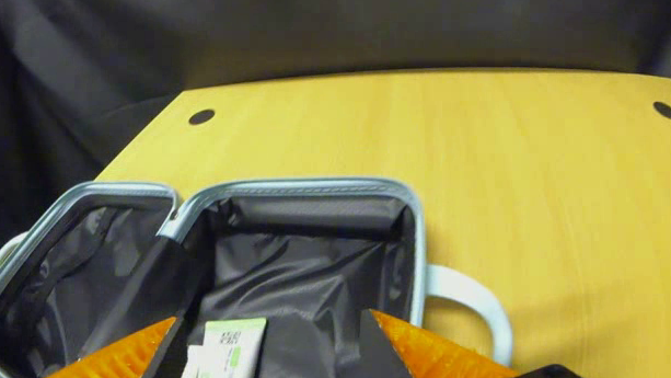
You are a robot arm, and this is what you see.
Give the depth of the wooden table @ (552, 184) relative to the camera. Measure in centimetres. Answer in JSON.
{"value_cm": 35.2}
